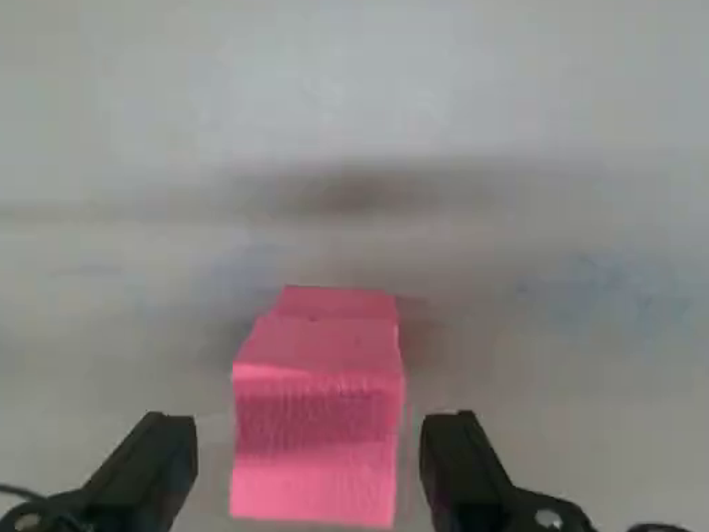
Query: How far off is the red block at (316, 402) from whoever took this picture?
Result: 183 mm
Query: Depth of point (207, 282) from the viewer?
Result: 301 mm
Query: what depth is point (623, 369) at
Result: 311 mm
Query: What distance is point (233, 170) from the camera at?
Result: 287 mm
Query: Distance of point (180, 8) from the lens?
Result: 269 mm
Query: The red block at (316, 402) is how far from point (207, 282)?
Result: 143 mm
Query: From this vantage point, how far off is point (364, 328)?
Result: 229 mm
